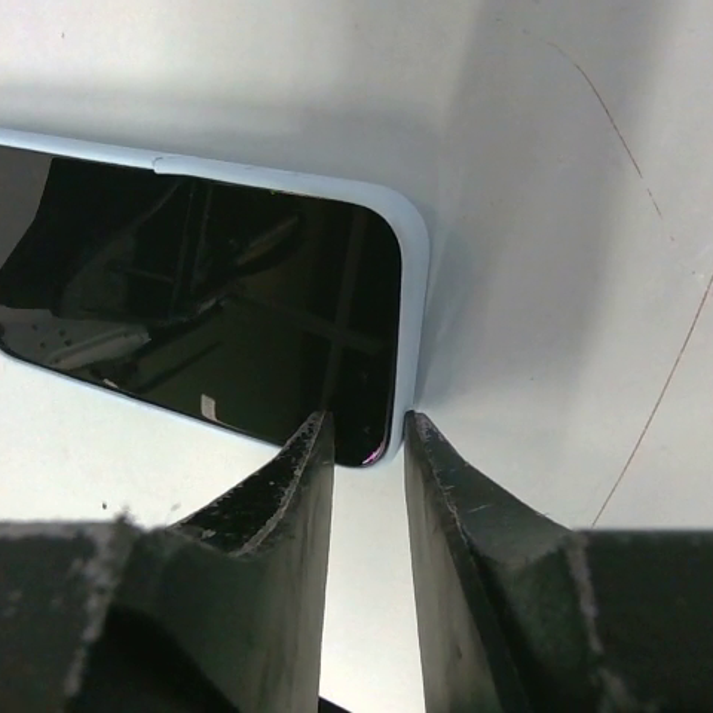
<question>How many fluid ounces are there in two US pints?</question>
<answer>There are 32 US fluid ounces in two US pints.</answer>
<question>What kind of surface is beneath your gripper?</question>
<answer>A pale, scratched flat surface</answer>
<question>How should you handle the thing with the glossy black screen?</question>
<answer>Grip it gently by its edges and avoid pressing or scraping the screen.</answer>
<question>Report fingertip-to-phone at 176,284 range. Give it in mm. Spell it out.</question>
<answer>Sixty-six millimetres</answer>
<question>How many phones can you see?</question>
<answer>Just one</answer>
